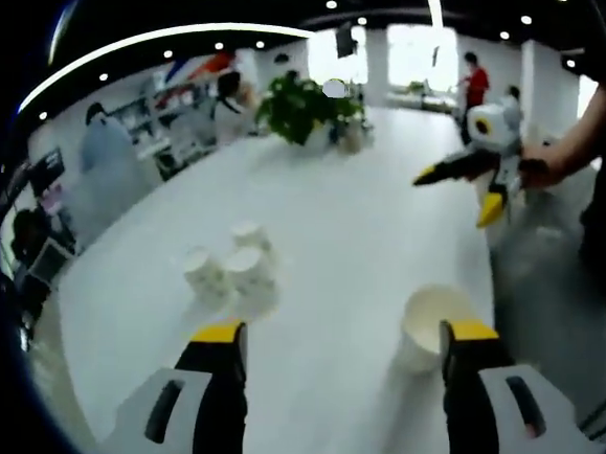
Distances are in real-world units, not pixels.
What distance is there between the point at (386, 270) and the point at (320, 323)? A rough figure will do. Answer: 14 cm
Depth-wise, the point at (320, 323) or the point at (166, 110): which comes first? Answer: the point at (320, 323)
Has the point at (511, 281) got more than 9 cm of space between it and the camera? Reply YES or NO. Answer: YES
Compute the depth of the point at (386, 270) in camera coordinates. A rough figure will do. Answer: 33 cm
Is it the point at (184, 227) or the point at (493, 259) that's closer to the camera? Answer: the point at (493, 259)
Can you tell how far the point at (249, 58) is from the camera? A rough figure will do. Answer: 475 cm
